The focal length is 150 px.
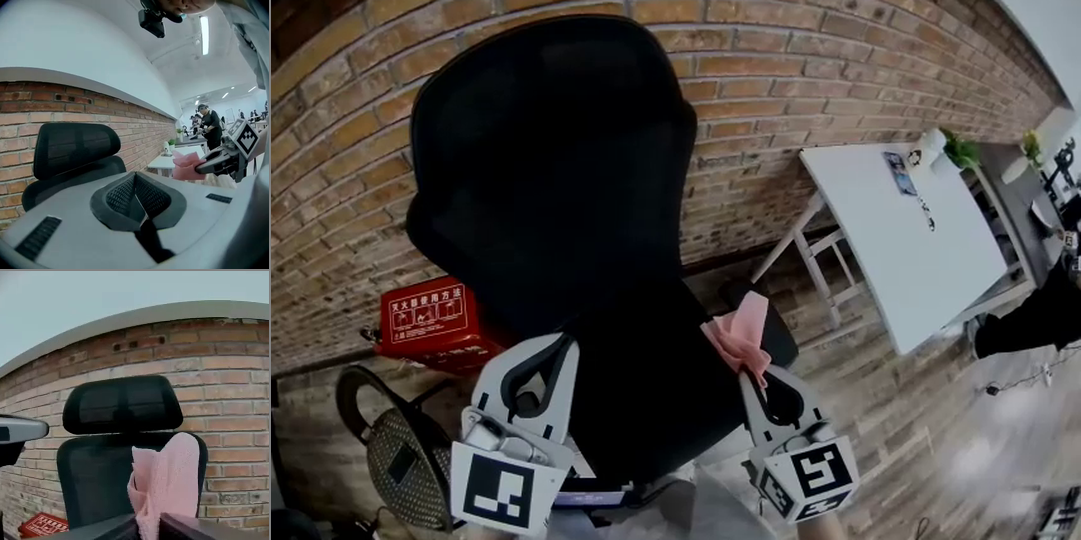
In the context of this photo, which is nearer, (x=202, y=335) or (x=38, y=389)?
(x=202, y=335)

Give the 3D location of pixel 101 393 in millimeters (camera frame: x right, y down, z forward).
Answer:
(-108, -41, 503)

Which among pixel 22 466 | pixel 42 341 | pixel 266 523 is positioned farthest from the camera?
pixel 22 466

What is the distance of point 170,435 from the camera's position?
546 millimetres

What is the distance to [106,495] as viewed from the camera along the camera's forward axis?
0.49m

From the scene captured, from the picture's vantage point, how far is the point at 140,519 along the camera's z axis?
8.2 cm

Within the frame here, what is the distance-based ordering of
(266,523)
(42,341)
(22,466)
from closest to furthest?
(266,523) < (42,341) < (22,466)

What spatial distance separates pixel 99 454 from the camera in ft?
1.76

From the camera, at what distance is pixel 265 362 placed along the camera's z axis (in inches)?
20.55

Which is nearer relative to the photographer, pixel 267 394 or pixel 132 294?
pixel 267 394

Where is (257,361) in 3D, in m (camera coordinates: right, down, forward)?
(0.520, -0.215, 0.534)

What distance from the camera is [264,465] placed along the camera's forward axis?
1.498 feet

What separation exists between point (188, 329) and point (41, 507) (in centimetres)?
134.8

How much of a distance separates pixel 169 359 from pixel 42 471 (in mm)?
954

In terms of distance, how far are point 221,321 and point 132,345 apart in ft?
1.41

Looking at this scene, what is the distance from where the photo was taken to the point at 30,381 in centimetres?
94.9

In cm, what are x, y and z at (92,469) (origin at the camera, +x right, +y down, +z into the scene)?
(-16.1, 23.2, 52.2)

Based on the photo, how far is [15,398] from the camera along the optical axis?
3.258 ft

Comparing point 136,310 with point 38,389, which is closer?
point 136,310

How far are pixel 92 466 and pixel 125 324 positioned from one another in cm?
61.3

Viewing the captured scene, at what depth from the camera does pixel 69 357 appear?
0.84m

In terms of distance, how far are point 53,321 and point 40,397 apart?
0.44m

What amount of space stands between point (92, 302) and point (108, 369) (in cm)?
32.1
